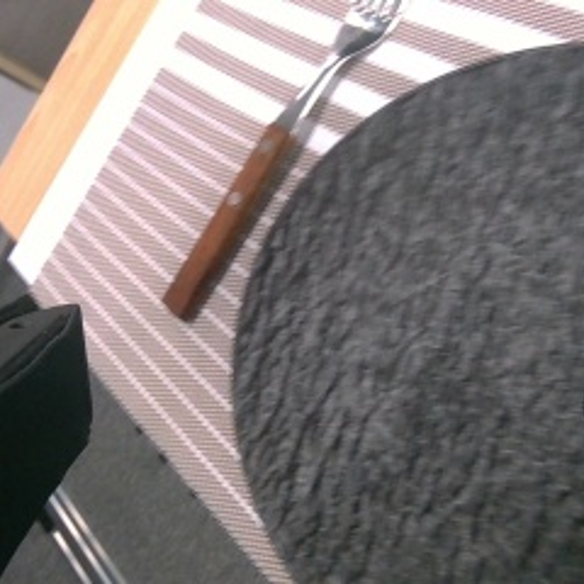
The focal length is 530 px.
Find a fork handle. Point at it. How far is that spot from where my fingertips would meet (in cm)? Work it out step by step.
Where the fingertips would meet: at (327, 327), depth: about 11.4 cm
Fork handle: at (222, 234), depth: about 23.7 cm
Ahead = object depth - fingertip depth = 23.7 - 11.4 = 12.3 cm
Right of the fingertips: about -3.7 cm
Down from the fingertips: about -3.3 cm
Total distance = sqrt(ahead^2 + right^2 + down^2) = sqrt(12.3^2 + (-3.7)^2 + (-3.3)^2) = 13.3 cm
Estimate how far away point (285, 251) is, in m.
0.207
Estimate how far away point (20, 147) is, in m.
0.381
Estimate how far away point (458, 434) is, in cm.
17.5
